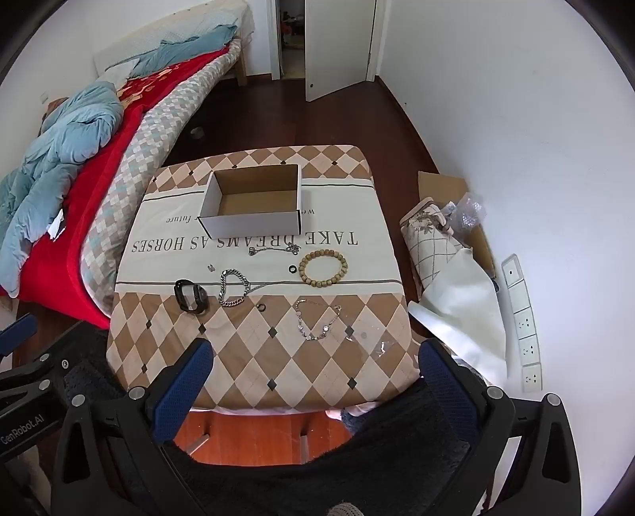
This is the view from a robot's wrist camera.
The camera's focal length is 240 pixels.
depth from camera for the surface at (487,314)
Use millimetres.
around 618 mm

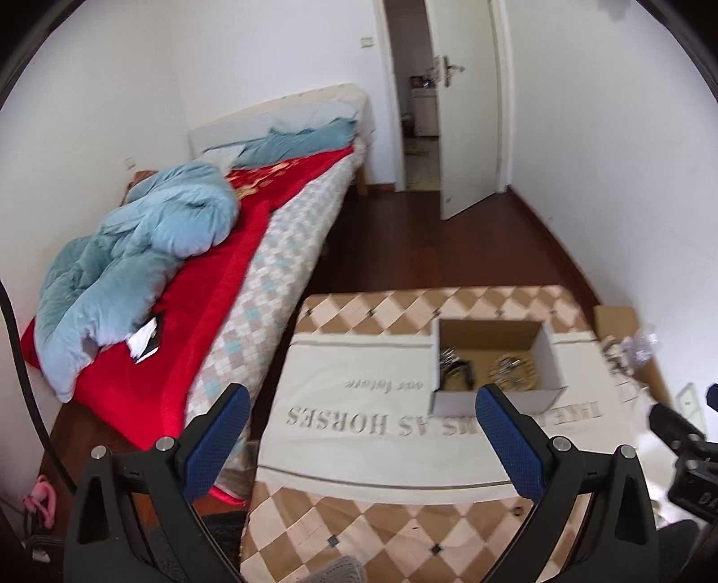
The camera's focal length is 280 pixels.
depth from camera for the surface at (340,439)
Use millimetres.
around 340 mm

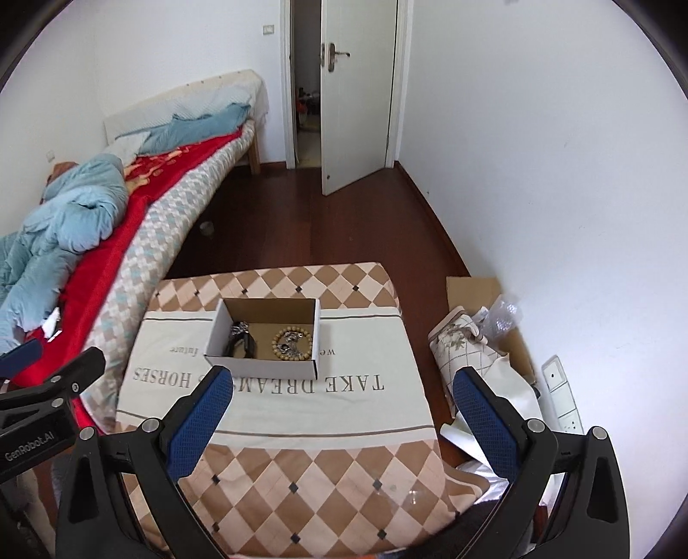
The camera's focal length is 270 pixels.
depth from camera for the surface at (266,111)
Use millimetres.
around 1684 mm

